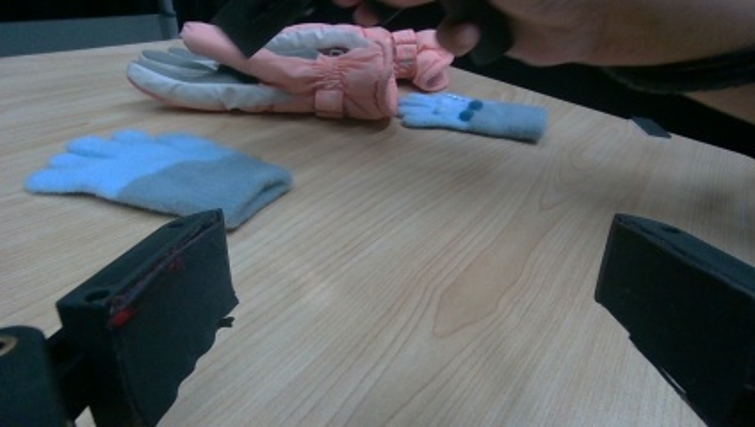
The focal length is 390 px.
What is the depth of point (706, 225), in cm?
24.9
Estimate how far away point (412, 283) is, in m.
0.18
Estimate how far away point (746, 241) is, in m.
0.24
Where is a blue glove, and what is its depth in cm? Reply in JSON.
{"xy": [171, 173], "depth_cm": 21.0}
